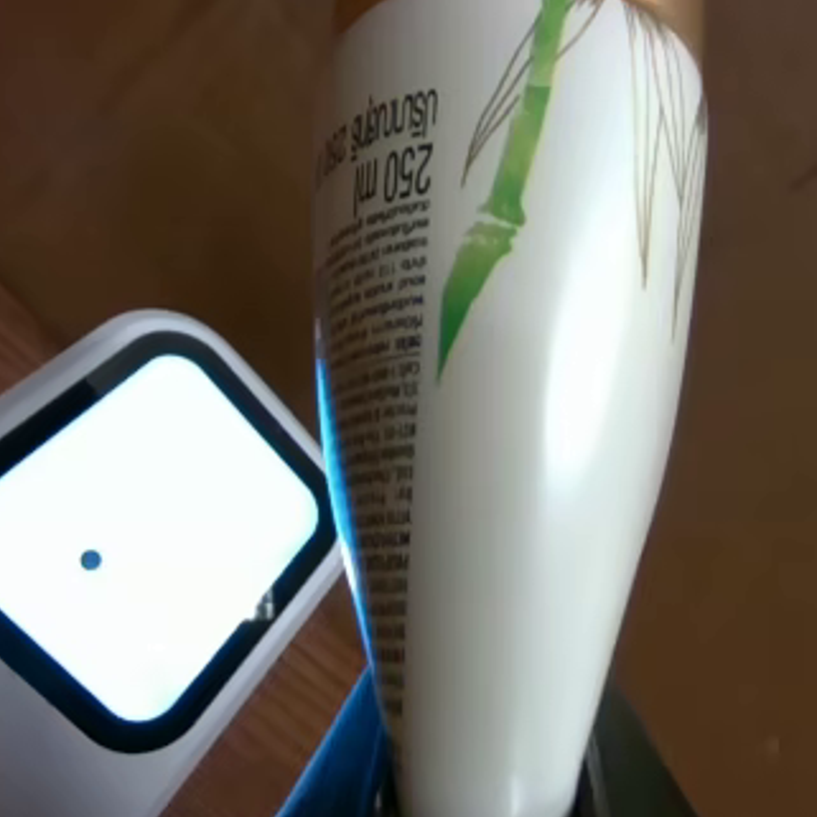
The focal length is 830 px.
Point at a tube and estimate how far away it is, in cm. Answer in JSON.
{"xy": [512, 108], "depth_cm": 7.2}
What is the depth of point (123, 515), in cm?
18.9
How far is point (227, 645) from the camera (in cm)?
19.5
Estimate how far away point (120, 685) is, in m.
0.177
